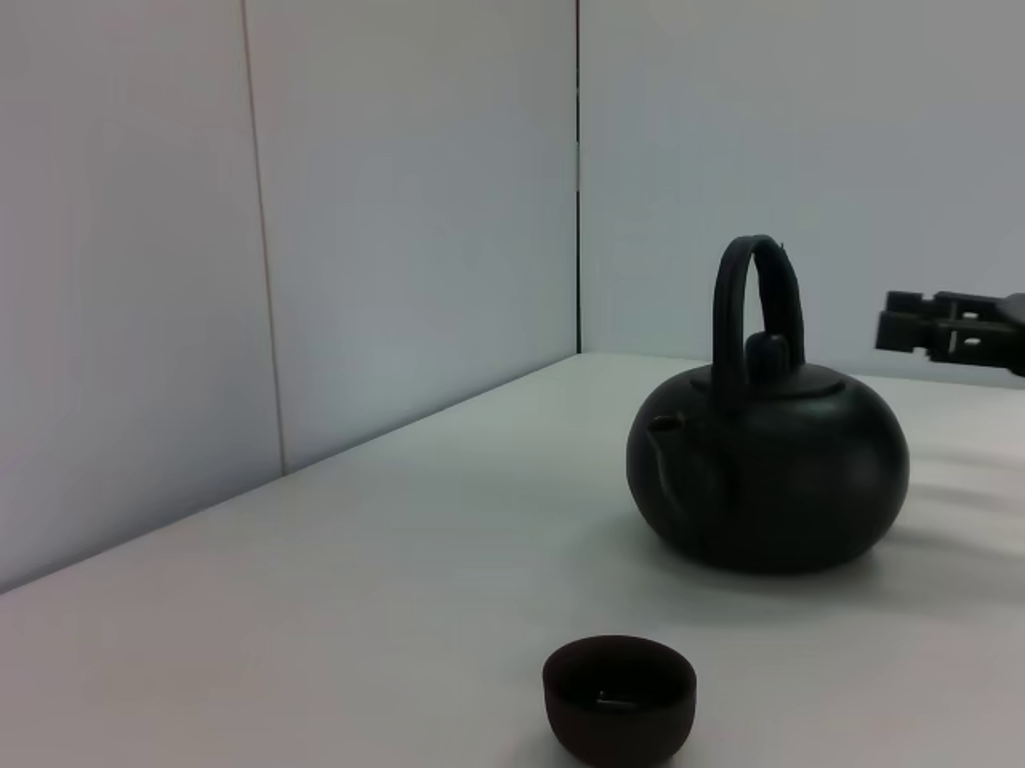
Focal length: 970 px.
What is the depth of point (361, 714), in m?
0.366
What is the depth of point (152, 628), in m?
0.440
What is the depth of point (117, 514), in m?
0.543
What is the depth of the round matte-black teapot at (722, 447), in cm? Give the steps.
Physical span: about 11.4 cm
Opposite edges: (638, 504), (835, 372)
Span in pixels = sqrt((835 - 638)^2 + (504 - 372)^2) = 237 px
Depth = focal length * physical span / span in pixels = 970 * 11.4 / 237 = 46.7 cm
